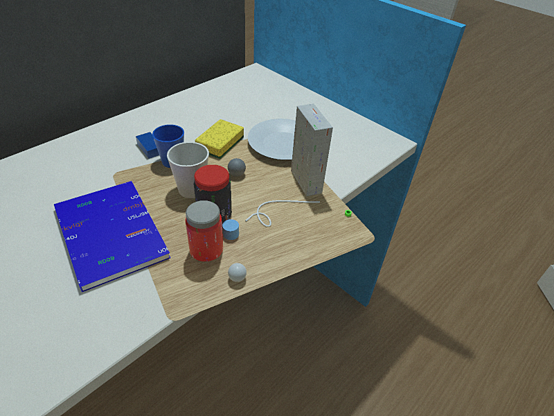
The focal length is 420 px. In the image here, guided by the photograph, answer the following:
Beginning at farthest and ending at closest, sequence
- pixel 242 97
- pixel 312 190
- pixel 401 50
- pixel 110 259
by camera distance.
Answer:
pixel 242 97, pixel 401 50, pixel 312 190, pixel 110 259

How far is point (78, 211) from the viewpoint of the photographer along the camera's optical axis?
0.806 metres

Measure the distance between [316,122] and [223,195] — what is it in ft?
0.735

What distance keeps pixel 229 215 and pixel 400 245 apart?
1.145m

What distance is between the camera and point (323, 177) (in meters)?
0.868

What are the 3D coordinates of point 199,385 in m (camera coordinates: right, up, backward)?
(-0.242, -0.552, -1.306)

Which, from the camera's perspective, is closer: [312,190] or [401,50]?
[312,190]

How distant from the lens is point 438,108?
263.3cm

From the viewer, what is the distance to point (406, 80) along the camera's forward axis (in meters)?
0.998

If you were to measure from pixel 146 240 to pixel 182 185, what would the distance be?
14.0 cm

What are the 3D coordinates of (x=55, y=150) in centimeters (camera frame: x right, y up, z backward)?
(-50.8, 13.3, -96.5)

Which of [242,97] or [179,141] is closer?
[179,141]

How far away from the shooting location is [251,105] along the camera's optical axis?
115.2 cm

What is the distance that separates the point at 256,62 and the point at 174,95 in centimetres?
31.9

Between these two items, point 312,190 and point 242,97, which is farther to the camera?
point 242,97

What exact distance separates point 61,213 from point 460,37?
87.7 cm

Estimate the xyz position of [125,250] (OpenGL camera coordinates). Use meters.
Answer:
(-0.267, -0.075, -0.742)

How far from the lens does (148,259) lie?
729 mm

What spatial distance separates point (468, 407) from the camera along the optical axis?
4.262 ft

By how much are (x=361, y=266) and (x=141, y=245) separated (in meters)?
0.889

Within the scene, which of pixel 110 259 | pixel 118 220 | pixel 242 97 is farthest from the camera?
pixel 242 97

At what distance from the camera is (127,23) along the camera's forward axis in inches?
41.52

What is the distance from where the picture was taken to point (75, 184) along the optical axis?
0.884 meters
